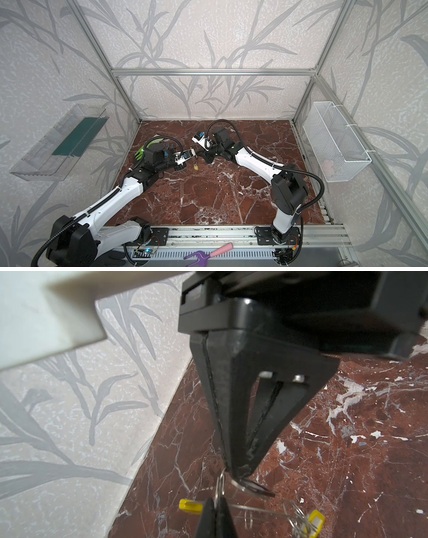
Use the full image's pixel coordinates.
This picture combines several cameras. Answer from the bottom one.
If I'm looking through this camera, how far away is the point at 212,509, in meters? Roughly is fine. 0.08
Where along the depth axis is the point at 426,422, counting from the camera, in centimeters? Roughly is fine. 21
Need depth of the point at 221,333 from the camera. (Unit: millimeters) 69
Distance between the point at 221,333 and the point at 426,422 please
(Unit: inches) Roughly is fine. 11
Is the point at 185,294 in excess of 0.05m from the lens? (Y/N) Y
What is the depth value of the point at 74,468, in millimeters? 442
